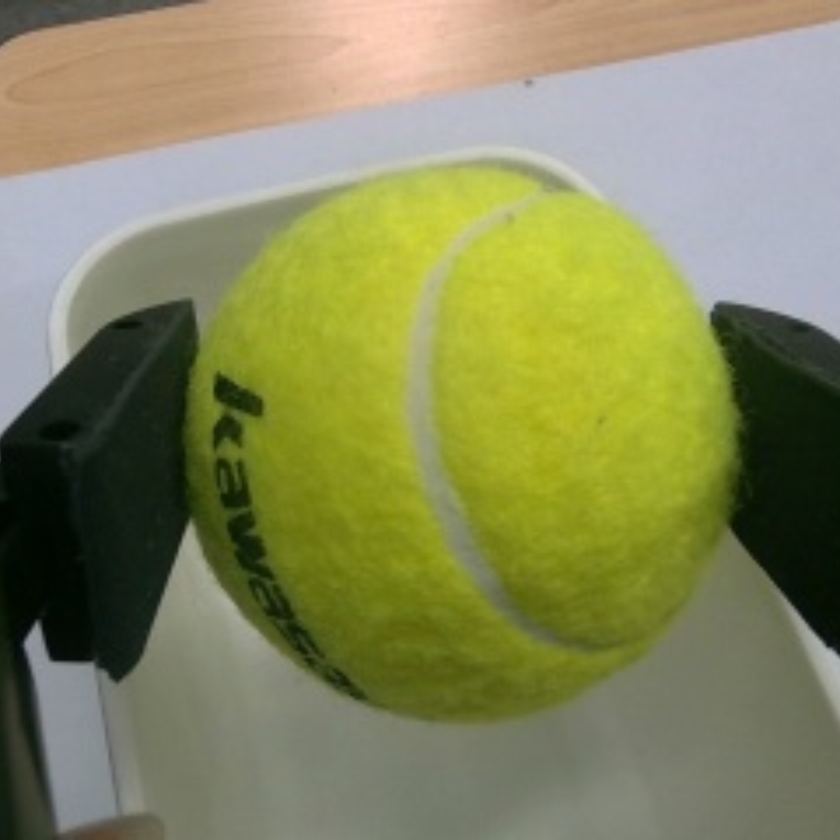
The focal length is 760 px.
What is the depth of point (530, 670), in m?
0.08
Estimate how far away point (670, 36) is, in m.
0.32
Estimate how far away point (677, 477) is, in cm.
8.2
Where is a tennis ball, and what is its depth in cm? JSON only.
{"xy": [460, 421], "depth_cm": 7.5}
